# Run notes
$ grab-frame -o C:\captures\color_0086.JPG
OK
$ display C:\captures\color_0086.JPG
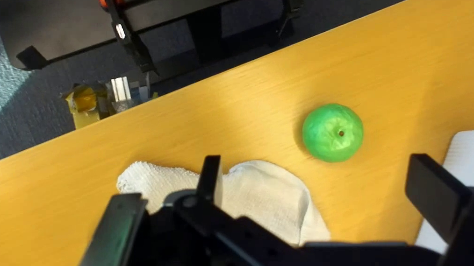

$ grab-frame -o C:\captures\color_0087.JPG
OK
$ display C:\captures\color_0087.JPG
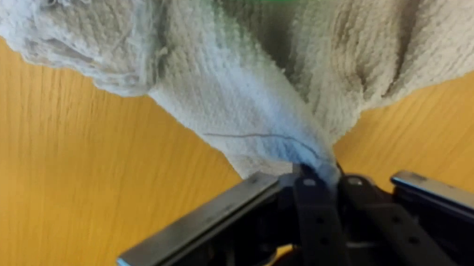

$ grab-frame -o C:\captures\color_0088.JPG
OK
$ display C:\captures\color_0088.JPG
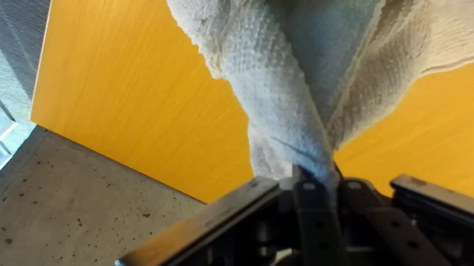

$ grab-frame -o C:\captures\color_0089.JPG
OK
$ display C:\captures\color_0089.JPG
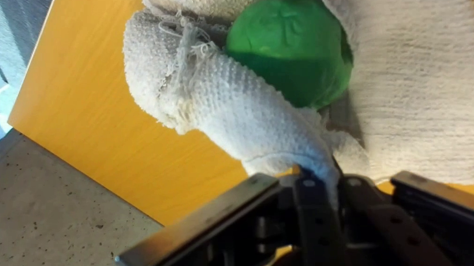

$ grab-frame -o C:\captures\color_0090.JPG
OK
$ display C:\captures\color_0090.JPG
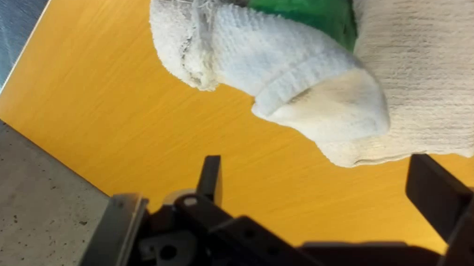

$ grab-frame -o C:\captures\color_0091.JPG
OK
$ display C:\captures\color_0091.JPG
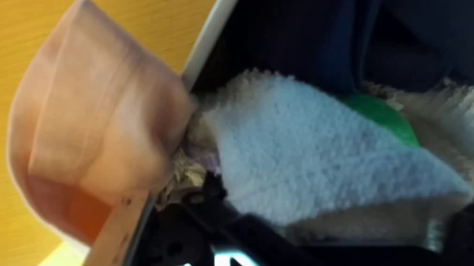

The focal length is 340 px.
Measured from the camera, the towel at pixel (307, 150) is 0.12 meters away.
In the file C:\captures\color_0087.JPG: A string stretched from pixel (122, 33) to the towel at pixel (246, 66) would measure 0.05 meters.
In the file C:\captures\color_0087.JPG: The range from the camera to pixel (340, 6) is 0.15 meters.
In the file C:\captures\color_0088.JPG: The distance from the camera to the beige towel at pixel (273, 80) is 0.14 meters.
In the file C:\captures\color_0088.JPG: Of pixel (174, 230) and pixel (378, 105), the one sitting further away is pixel (378, 105).
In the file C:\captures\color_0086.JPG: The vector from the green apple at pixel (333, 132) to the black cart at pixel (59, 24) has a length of 0.40 meters.
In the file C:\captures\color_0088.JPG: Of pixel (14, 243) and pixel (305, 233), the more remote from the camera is pixel (14, 243).
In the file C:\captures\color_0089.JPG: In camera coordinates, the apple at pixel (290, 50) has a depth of 0.19 meters.
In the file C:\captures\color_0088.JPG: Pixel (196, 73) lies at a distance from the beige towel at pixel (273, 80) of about 0.23 meters.
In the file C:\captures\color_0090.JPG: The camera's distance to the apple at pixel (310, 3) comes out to 0.21 meters.
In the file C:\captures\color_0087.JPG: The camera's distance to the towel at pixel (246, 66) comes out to 0.14 meters.
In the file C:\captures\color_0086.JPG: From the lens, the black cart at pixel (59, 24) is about 0.48 meters away.
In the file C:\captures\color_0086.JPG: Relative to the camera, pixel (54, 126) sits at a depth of 1.21 meters.
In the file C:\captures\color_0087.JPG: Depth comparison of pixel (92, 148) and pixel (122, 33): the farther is pixel (92, 148).
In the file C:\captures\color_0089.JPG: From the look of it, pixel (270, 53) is 0.19 meters from the camera.
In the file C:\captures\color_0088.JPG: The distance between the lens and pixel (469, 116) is 0.32 meters.
